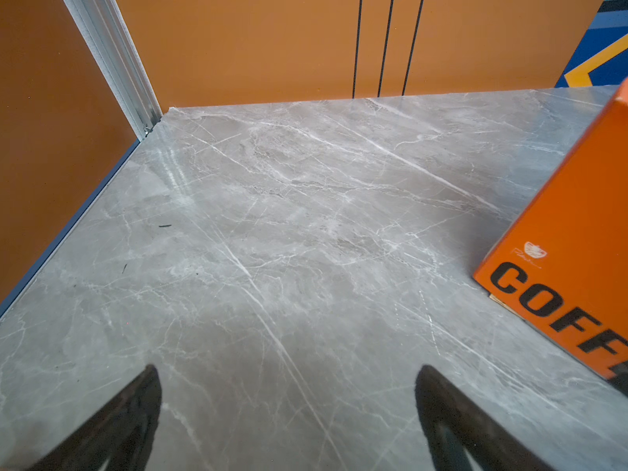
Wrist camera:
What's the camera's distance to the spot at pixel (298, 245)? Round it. 22 centimetres
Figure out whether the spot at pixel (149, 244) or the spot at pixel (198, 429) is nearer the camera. the spot at pixel (198, 429)
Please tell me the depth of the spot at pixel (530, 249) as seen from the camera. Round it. 16 centimetres
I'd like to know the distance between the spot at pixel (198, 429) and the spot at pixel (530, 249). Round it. 21 centimetres
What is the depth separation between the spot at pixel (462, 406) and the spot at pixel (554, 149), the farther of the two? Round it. 21 centimetres
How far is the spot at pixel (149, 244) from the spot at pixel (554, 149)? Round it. 41 centimetres
